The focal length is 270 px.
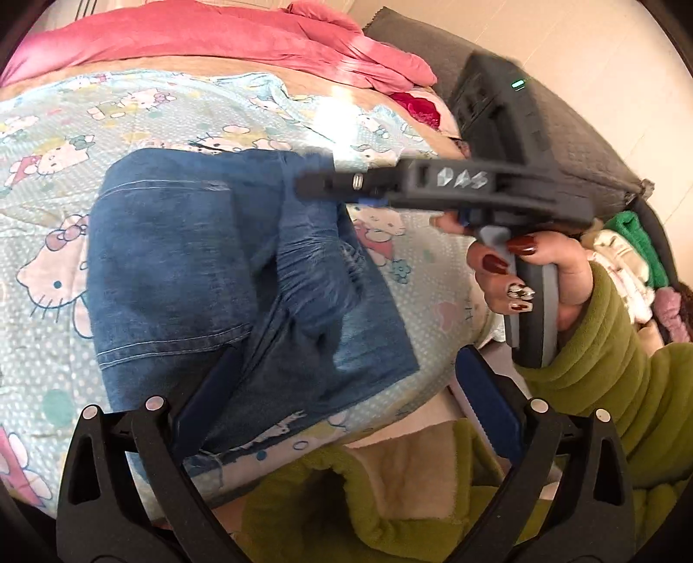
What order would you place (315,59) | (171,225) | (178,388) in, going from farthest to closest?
(315,59)
(171,225)
(178,388)

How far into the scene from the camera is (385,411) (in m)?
0.188

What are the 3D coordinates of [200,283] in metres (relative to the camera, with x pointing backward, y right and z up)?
(-0.107, -0.066, -0.003)

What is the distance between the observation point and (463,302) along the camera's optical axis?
26.3 centimetres

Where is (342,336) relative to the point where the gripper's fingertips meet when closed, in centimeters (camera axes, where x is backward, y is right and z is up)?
(-3.2, -0.2, -0.2)

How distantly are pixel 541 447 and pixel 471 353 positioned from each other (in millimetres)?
53

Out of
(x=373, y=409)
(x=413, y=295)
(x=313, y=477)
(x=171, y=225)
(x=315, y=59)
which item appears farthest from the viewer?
(x=315, y=59)

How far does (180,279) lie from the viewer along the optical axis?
0.337 feet

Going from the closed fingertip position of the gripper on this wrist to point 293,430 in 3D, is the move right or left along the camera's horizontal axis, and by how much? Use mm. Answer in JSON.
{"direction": "left", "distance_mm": 27}

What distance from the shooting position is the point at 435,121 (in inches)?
36.64

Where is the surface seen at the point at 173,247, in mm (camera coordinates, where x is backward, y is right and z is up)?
(-106, -81, 13)

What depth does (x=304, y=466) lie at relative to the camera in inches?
5.38

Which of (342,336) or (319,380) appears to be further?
(342,336)

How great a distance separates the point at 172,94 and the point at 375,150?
1.104 feet

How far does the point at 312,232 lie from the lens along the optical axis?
13.1 cm

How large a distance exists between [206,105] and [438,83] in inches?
56.19

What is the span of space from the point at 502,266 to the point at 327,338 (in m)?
0.112

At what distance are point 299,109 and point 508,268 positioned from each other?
1.374 ft

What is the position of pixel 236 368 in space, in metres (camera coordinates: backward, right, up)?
(-0.100, -0.045, -0.038)

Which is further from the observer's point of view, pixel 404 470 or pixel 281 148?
pixel 281 148

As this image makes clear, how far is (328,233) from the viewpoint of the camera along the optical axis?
133mm

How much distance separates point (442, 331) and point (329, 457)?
14.5 centimetres

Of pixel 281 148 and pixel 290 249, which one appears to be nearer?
pixel 290 249

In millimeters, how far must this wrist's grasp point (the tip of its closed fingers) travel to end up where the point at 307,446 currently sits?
73

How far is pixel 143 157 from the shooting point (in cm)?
11.9

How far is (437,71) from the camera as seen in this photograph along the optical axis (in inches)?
44.76

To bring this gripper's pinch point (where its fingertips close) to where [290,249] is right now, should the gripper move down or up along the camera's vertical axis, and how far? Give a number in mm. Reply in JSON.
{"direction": "up", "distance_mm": 48}
